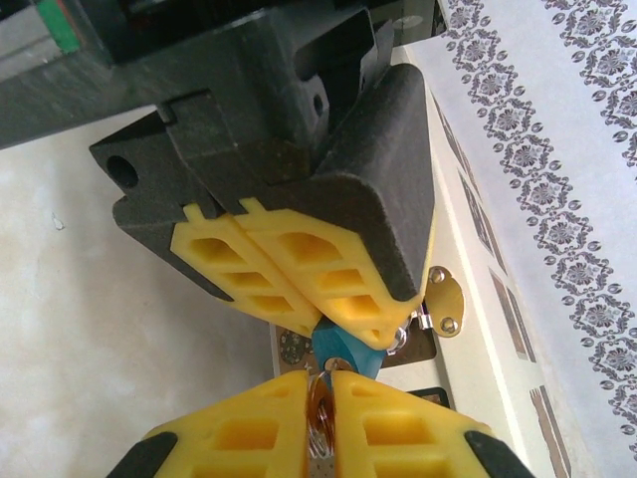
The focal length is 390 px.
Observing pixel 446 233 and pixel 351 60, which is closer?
pixel 351 60

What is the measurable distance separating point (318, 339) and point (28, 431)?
0.107 metres

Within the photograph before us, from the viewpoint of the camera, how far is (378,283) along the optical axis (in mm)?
72

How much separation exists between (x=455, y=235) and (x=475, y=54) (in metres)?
0.573

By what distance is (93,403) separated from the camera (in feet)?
0.470

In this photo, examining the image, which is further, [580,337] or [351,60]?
[580,337]

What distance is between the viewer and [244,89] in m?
0.043

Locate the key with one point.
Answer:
(320, 393)

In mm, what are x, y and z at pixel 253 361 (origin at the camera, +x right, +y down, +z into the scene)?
(-33, 60, 199)

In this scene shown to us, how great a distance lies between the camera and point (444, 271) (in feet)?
0.410

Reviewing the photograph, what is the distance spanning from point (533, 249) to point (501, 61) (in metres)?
0.278

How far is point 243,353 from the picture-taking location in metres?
0.196

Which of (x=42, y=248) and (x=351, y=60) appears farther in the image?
(x=42, y=248)

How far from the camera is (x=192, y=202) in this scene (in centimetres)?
6.5

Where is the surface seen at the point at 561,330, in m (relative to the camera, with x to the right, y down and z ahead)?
(0.343, 0.123, 0.547)

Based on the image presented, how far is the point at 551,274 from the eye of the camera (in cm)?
54.9

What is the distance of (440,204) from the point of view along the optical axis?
0.438 ft

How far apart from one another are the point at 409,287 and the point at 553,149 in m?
0.573
